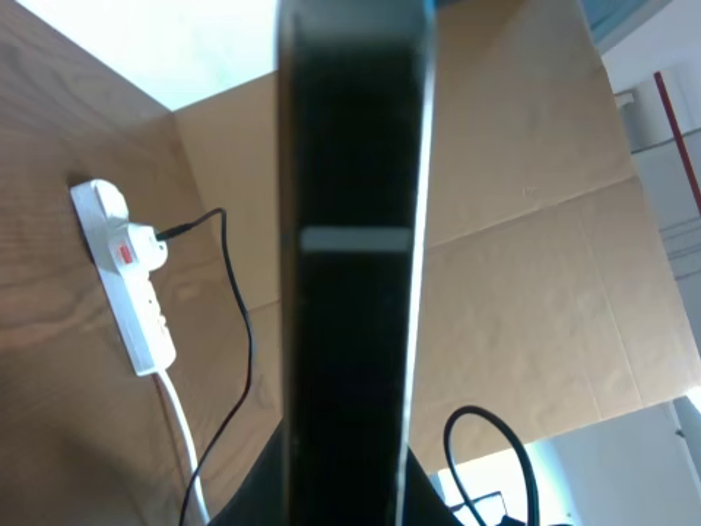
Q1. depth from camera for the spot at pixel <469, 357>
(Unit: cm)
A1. 90.9 centimeters

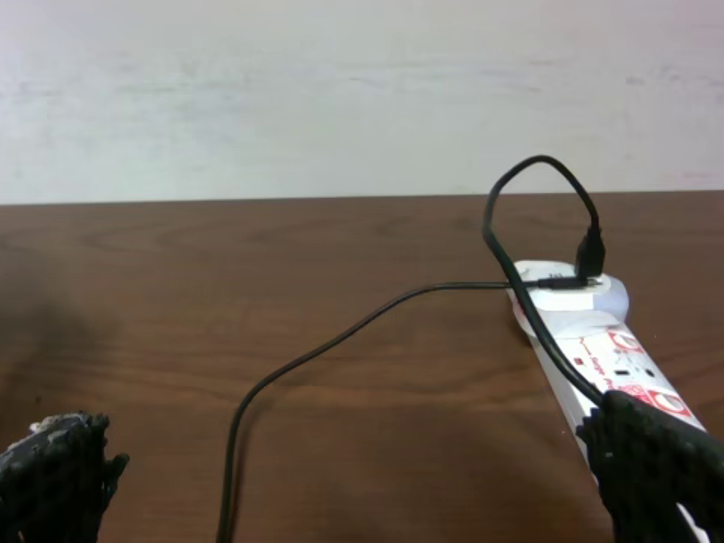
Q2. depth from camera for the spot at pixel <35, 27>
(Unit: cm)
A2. 50.0 centimeters

